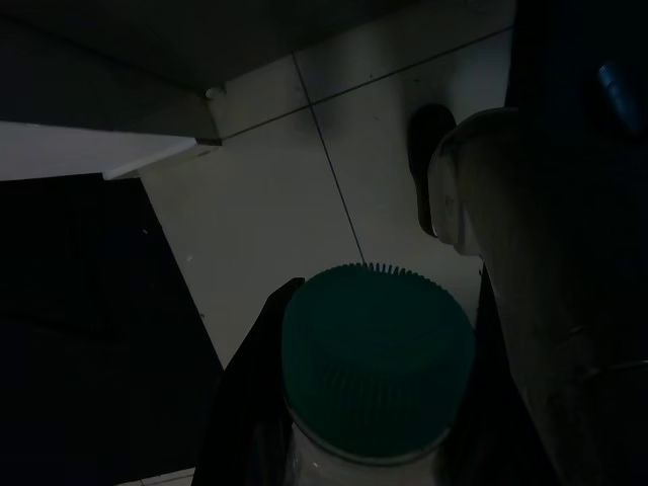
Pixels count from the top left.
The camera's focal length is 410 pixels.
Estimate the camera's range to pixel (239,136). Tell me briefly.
The picture puts pixel (239,136) at a depth of 62.6 centimeters.
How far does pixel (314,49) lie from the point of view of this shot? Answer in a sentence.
In this image, the depth of pixel (314,49) is roughly 57.9 centimeters.
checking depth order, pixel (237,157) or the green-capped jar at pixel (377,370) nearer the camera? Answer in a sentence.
The nearer to the camera, of pixel (237,157) and the green-capped jar at pixel (377,370), is the green-capped jar at pixel (377,370).
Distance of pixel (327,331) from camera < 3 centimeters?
no
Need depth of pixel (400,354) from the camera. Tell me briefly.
The depth at pixel (400,354) is 6.6 centimeters.
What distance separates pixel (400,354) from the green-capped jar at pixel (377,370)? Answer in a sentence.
The distance separating pixel (400,354) and the green-capped jar at pixel (377,370) is roughly 0.5 centimeters.
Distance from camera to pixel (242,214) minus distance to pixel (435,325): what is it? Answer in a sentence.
The depth of pixel (242,214) exceeds that of pixel (435,325) by 59.1 centimeters.
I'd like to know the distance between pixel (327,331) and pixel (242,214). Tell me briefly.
From pixel (327,331) to pixel (242,214) it is 61.2 centimeters.
